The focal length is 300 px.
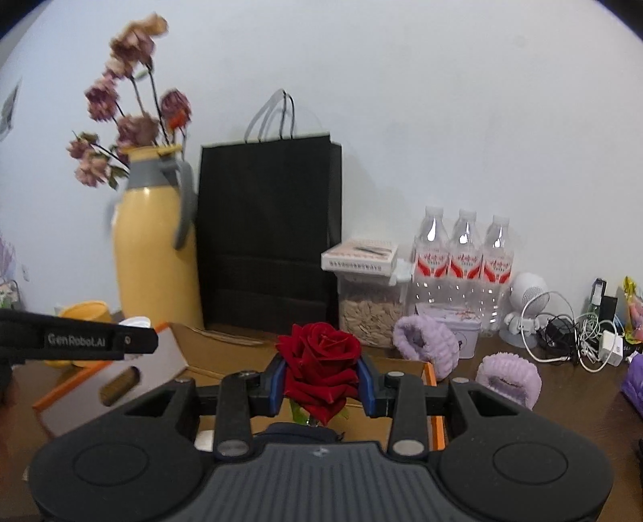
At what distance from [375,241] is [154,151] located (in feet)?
1.315

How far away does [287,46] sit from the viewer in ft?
1.511

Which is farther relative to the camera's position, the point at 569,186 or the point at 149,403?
the point at 569,186

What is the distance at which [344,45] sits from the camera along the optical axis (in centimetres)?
43.9

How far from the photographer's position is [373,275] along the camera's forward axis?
0.411 meters

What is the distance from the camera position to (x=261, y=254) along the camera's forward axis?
1.598ft

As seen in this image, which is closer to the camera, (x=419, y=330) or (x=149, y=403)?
(x=149, y=403)

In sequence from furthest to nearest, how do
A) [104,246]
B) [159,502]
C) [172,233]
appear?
[104,246] → [172,233] → [159,502]

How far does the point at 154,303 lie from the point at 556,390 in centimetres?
60.4

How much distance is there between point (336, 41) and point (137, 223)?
498mm

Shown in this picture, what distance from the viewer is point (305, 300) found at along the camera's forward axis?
481 mm

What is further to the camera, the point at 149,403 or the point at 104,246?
the point at 104,246

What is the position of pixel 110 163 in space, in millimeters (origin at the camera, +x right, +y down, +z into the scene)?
(-423, -252, 445)

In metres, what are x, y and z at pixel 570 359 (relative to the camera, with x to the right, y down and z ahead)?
(0.445, 0.125, 0.387)

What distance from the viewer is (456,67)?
404 millimetres

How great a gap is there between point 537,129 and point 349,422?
0.598m

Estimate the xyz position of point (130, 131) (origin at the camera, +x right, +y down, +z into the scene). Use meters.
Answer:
(-0.318, -0.262, 0.368)

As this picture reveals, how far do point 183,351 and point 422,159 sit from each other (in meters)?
0.497

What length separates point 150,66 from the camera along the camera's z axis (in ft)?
0.951

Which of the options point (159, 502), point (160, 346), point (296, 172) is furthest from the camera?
point (296, 172)

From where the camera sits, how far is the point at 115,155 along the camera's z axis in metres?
0.462

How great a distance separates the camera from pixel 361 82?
45.9 cm

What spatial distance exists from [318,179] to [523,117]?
42.1cm
